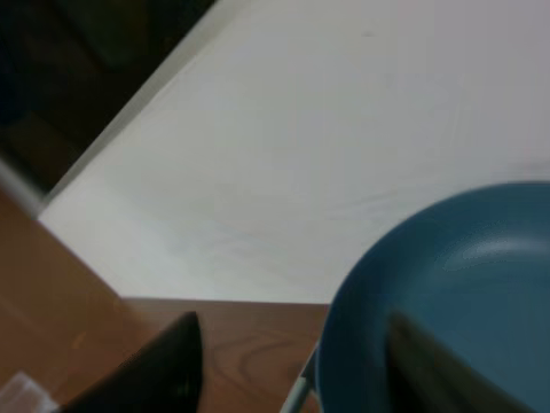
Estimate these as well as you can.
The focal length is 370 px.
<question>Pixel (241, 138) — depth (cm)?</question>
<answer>39.3 centimetres.</answer>
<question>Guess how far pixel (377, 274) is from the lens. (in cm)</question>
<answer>27.5 centimetres.</answer>
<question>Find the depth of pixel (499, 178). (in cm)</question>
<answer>27.0 centimetres.</answer>
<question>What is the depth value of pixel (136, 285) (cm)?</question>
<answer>102.6 centimetres.</answer>
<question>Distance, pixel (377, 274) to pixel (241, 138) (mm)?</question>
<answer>204 millimetres.</answer>
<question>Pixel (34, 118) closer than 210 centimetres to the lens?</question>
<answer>Yes.</answer>
